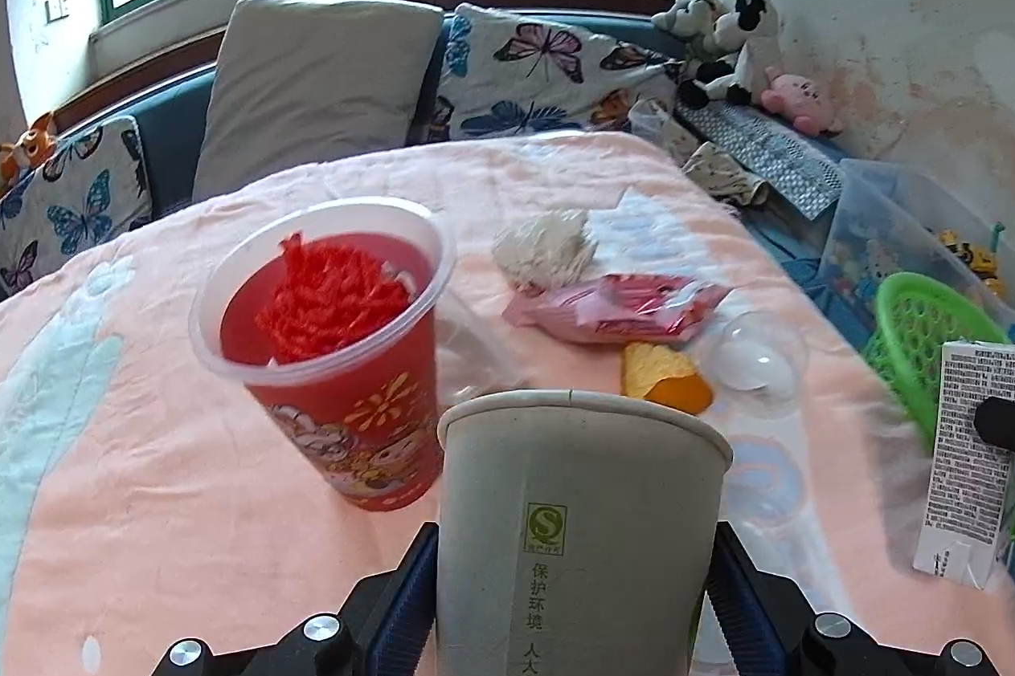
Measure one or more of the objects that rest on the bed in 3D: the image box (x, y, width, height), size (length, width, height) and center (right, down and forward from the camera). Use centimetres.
pink snack wrapper: [503, 275, 228, 69], [11.6, 5.7, 4.3], [6.1, -1.3, 26.7] cm

